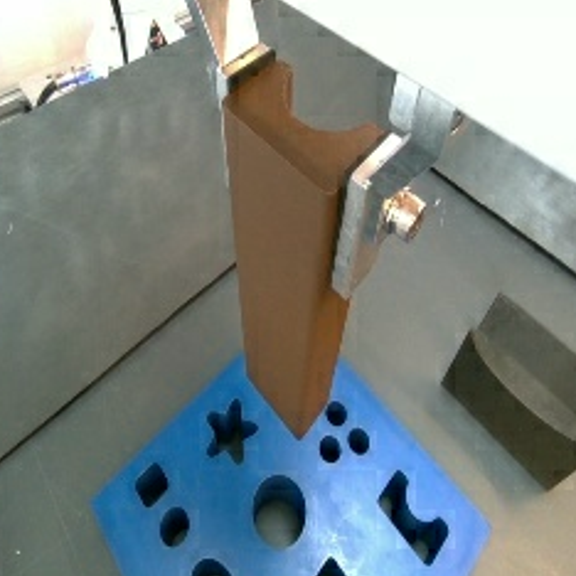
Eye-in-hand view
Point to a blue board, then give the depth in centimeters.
(358, 503), 30.6 cm
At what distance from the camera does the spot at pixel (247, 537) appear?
About 28.9 cm.
